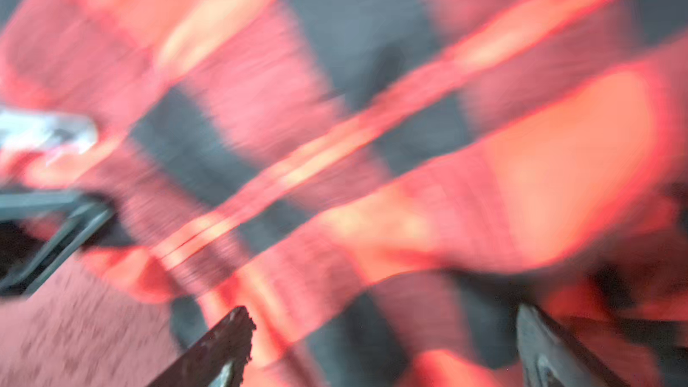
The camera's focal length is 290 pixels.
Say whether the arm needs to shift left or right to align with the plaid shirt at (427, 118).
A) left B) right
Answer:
B) right
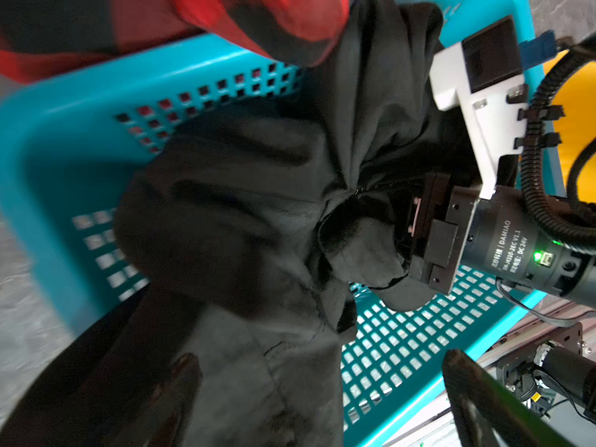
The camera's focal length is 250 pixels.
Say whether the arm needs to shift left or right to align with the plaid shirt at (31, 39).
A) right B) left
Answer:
B) left
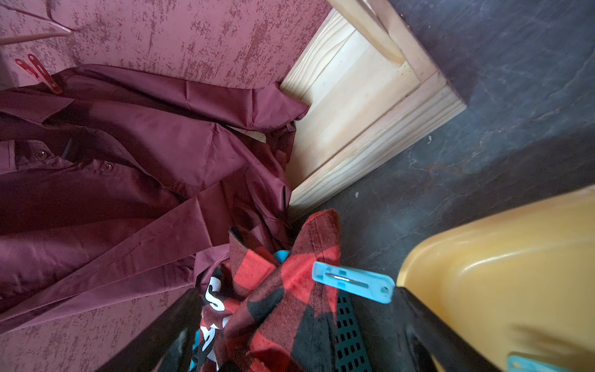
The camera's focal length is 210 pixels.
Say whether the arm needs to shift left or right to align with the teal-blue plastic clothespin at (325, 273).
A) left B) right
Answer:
B) right
